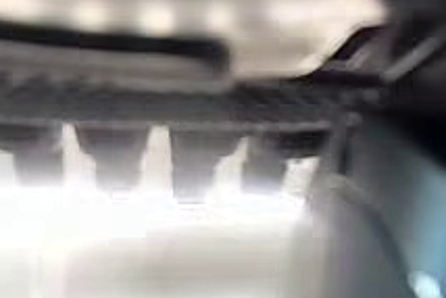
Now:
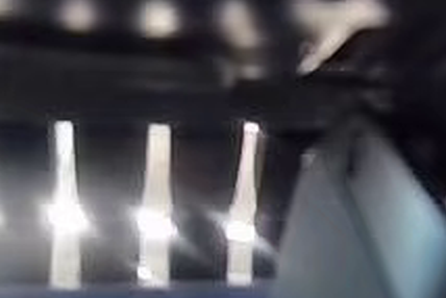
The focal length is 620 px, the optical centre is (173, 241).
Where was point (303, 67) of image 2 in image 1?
on the gripper
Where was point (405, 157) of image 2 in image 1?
on the gripper
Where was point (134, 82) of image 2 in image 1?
on the gripper
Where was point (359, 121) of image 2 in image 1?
on the gripper
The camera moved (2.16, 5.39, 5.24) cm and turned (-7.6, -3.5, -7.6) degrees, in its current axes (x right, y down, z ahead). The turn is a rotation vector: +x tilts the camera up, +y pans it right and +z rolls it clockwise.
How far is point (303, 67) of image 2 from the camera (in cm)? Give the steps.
In image 1: it moves with the camera, so can't triangulate
Estimated depth: about 5.8 cm
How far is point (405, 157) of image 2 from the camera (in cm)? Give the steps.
In image 1: it moves with the camera, so can't triangulate
Estimated depth: about 4.9 cm
